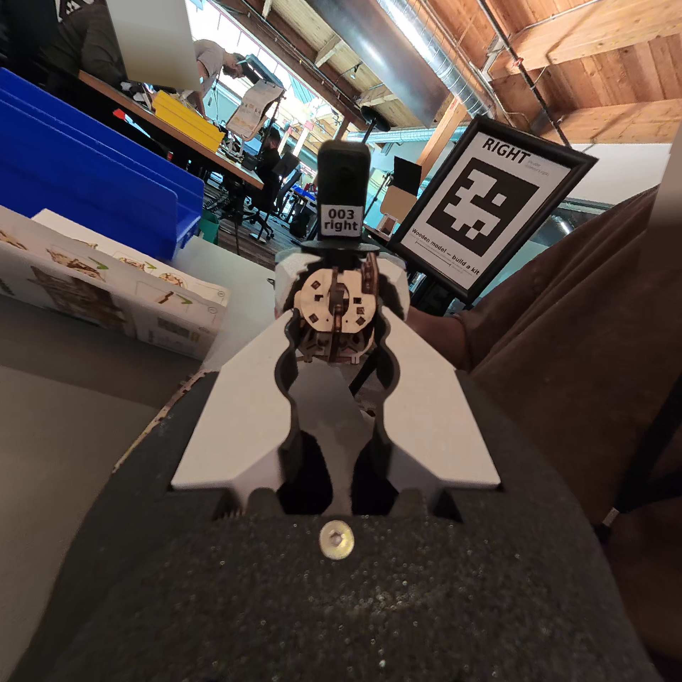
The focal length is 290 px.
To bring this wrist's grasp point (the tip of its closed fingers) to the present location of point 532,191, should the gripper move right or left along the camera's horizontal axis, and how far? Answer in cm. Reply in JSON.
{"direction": "right", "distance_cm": 35.9}

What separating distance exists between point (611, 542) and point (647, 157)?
441.7cm

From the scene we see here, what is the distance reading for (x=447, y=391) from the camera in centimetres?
8.6

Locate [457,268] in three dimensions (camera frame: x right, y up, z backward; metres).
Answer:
(0.248, 0.154, -0.609)

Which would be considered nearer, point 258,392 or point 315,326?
point 258,392

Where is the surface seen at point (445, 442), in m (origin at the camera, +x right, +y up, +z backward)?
(0.026, -0.025, -0.071)

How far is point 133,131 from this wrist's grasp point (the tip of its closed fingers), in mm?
2129

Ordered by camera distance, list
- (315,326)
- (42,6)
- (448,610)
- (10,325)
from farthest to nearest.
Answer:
(42,6) > (10,325) > (315,326) > (448,610)

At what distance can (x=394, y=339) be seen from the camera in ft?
0.364

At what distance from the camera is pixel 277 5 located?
15.778 ft

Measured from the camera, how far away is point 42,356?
18.7cm

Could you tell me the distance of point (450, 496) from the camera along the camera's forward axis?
0.202 ft

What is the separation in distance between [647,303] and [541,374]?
0.105 m

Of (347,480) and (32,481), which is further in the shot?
(347,480)

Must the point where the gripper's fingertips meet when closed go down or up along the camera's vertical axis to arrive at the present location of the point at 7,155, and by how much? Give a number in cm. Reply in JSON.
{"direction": "up", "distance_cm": 15.5}

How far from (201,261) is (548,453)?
1.711 ft

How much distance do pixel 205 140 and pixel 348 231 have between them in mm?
1548

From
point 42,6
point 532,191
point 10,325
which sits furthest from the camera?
point 42,6

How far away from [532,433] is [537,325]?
0.397 ft

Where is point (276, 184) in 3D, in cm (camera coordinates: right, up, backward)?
(-76.0, 183.4, -335.3)

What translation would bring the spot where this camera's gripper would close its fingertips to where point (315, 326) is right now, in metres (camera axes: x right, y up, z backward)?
(-0.011, -0.008, 0.029)

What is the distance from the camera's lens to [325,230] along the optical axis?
0.280m

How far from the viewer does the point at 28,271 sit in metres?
0.166

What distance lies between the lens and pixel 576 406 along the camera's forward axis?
27.5 centimetres

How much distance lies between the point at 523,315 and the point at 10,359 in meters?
0.495

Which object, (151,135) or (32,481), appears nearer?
(32,481)

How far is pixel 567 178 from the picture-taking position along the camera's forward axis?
0.507m
